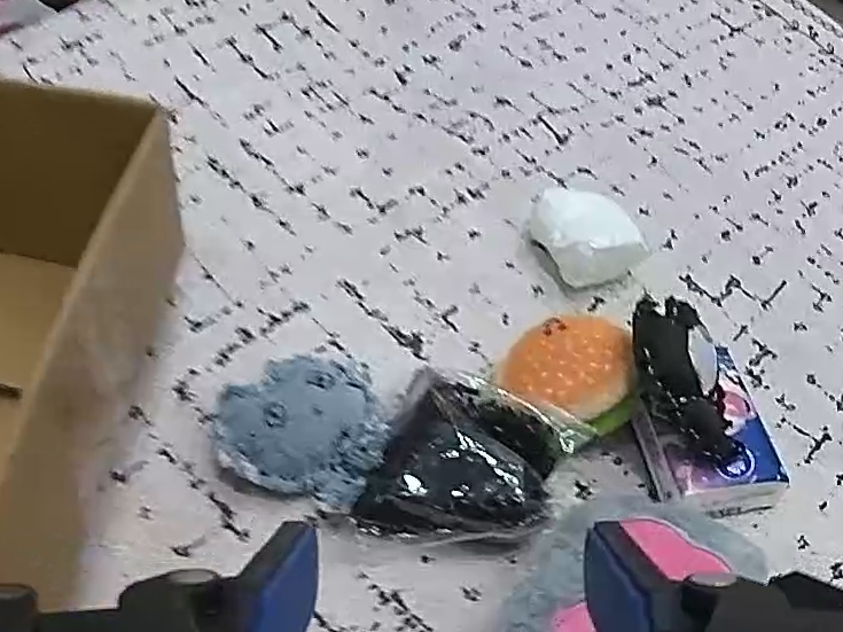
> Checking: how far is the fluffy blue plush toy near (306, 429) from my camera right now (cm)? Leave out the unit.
30.2
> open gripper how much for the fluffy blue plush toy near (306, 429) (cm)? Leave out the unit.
6.3
